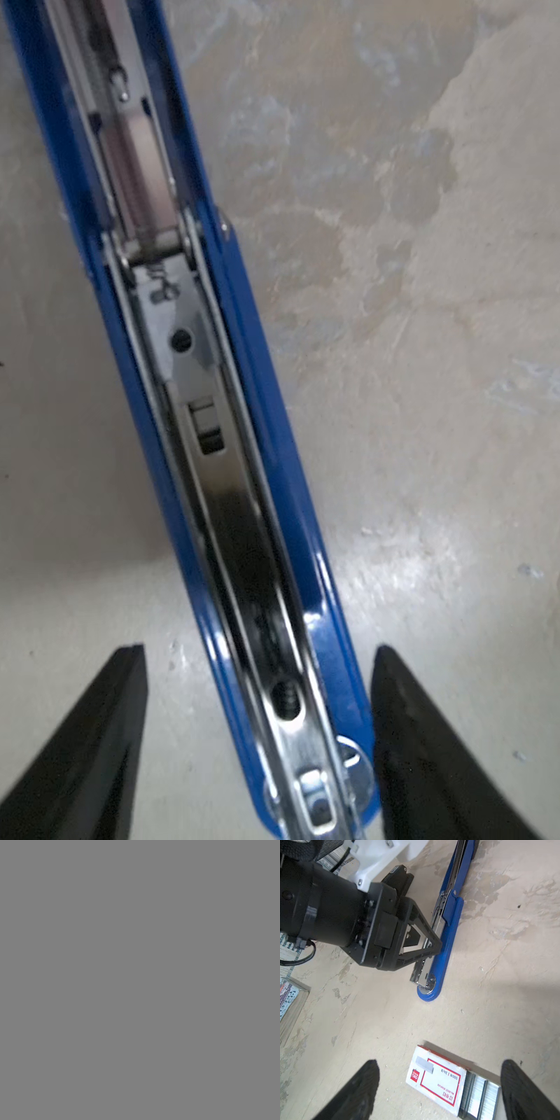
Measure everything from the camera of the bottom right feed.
Which one is less deep in the scene, the staples at 480,1095 or point 380,983?
1) point 380,983 2) the staples at 480,1095
2
Estimate, in the real 3D scene, the distance from point 479,1061 to the white box at 439,1082.
1) 5 centimetres 2) 7 centimetres 3) 10 centimetres
1
Does the gap between the lens and point 299,1069 exceed 20 centimetres?
1) Yes 2) No
1
Please tell me the depth of the white box at 439,1082 as seen from the camera.
1) 19 centimetres 2) 56 centimetres 3) 27 centimetres 4) 39 centimetres
1
how far between point 380,983 and the staples at 480,1095
1) 7 centimetres 2) 13 centimetres 3) 22 centimetres 4) 4 centimetres
3
So how far away from us is point 529,842 in this picture?
1) 49 centimetres 2) 10 centimetres 3) 22 centimetres 4) 107 centimetres
3
